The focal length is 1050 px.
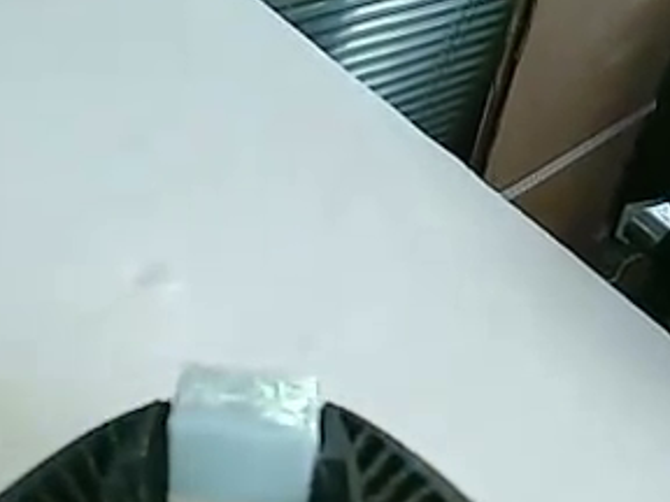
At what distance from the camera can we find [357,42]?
1.238 m

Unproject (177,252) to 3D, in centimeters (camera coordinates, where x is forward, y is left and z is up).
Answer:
(50.3, 7.6, -0.1)

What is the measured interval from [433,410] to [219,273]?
120mm

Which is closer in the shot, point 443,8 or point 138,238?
point 138,238

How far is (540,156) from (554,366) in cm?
105.5

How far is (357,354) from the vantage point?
1.595 ft

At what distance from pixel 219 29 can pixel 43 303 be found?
259mm

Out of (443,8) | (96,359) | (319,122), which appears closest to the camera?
(96,359)

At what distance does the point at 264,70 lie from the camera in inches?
24.88

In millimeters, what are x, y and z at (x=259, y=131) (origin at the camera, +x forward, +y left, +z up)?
(589, 43, 67)

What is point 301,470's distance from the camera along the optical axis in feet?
0.428

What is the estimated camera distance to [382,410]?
0.466m

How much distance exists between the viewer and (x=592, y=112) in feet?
5.199

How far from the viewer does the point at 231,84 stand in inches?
24.11

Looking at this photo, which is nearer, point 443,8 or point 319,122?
point 319,122

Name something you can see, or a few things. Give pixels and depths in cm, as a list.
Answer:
- table (217, 175): 55.2 cm

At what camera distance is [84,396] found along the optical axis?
42.8 centimetres

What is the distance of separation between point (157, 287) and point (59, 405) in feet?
0.274
